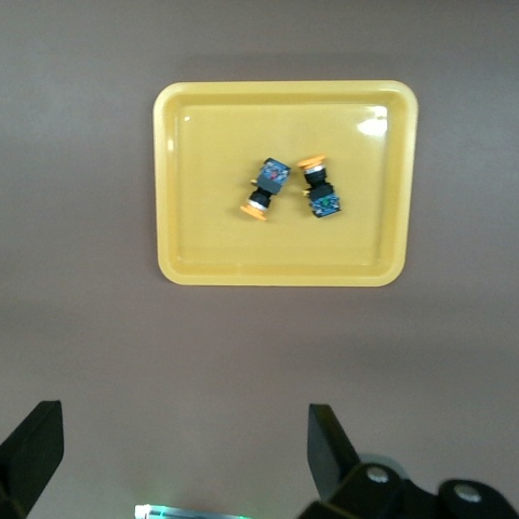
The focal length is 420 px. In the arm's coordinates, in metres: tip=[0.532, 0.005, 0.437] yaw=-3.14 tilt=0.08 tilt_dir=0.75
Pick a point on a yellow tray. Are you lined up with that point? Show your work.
Yellow tray: at (182, 265)
Where the gripper would land: (224, 250)
Gap right in the image ≈ -0.061 m
Gap up in the image ≈ -0.021 m
Image right, in the arm's axes = (cos(yaw), sin(yaw)) = (cos(-3.14), sin(-3.14)) = (-1.000, -0.002)
Image up, in the arm's axes = (-sin(yaw), cos(yaw)) = (0.002, -1.000)
Move = gap right × image right + gap up × image up = -0.061 × (-1.000, -0.002) + (-0.021) × (0.002, -1.000) = (0.061, 0.021) m
Goal = tip + move = (0.532, 0.005) + (0.061, 0.021) = (0.593, 0.026) m
Distance to move = √(0.061² + 0.021²) = 0.065 m
Lined up (within 0.02 m)? 0.065 ≥ 0.02, so no
